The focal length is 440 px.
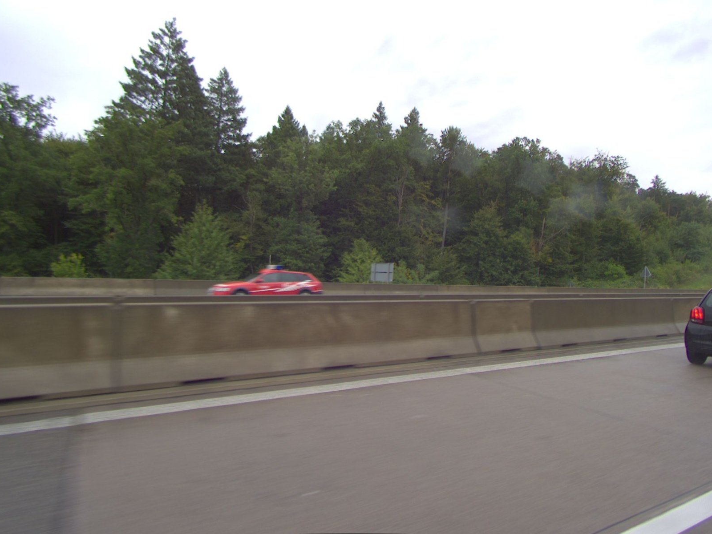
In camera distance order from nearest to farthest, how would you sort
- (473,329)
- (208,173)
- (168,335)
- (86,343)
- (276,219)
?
1. (86,343)
2. (168,335)
3. (473,329)
4. (208,173)
5. (276,219)

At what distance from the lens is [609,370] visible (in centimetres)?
684

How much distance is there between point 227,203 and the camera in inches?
2412

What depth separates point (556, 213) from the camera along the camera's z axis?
6684 cm

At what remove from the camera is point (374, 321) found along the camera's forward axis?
23.9 feet

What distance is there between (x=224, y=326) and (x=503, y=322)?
557 centimetres

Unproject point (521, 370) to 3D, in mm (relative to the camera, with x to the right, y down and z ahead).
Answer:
(2567, 1540, 6773)

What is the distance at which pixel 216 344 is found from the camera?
5.92 metres

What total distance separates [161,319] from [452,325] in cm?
500

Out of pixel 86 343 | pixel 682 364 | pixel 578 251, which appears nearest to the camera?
pixel 86 343

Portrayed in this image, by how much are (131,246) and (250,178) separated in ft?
69.0

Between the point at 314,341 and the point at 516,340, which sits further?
the point at 516,340

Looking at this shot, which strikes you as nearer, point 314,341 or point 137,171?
point 314,341

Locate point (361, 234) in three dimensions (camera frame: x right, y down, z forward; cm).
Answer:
(79, -439, 6187)

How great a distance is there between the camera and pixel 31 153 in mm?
46607

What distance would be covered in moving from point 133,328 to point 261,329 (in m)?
1.64

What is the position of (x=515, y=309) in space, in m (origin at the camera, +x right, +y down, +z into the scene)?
(3.32, 0.84, 9.09)

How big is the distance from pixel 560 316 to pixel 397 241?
52.1 m

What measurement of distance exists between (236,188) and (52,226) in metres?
34.6

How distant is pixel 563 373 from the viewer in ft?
21.8

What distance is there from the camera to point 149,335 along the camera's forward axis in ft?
18.2

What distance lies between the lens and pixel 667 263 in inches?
261
